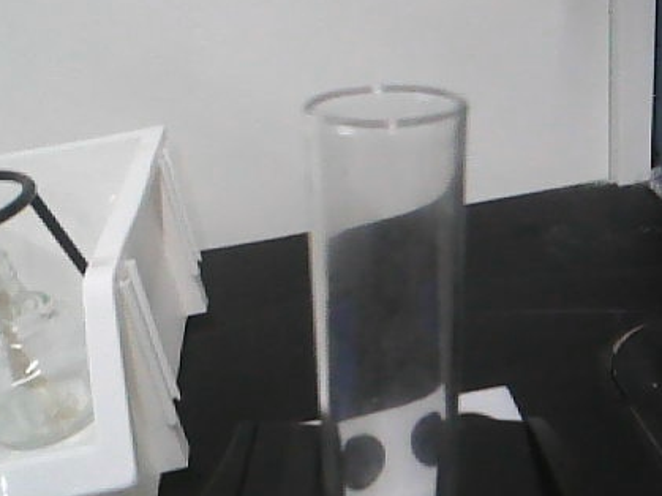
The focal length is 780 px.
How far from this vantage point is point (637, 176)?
534 mm

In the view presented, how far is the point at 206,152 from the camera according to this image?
0.527m

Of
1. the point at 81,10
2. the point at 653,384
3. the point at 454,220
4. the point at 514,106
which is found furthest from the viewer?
the point at 514,106

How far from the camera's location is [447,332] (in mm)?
92

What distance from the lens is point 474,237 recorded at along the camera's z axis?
50.7 cm

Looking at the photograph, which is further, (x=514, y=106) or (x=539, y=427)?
(x=514, y=106)

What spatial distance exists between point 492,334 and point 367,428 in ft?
1.060

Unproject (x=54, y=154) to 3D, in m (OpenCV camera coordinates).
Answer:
(-0.154, -0.052, 0.451)

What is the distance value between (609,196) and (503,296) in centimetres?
14.2

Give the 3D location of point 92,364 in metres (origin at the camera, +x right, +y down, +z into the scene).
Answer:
(-0.084, 0.042, 0.283)

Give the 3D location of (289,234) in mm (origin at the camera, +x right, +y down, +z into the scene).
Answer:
(-29, -9, 557)

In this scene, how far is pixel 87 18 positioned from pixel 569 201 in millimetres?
330

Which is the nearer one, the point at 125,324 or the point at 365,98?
the point at 365,98

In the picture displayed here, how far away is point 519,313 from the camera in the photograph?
0.419 m

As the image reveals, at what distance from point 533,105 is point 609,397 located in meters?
0.241

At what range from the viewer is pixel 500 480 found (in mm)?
89

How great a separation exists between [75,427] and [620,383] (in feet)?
0.854

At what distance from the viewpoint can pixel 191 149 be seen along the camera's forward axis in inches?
20.69

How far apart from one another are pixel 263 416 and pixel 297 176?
20.7cm

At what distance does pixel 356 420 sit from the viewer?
0.095 metres

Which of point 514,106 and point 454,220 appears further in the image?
point 514,106

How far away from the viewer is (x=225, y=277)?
0.515 metres

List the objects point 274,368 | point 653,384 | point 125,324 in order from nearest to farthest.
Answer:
point 125,324 → point 653,384 → point 274,368
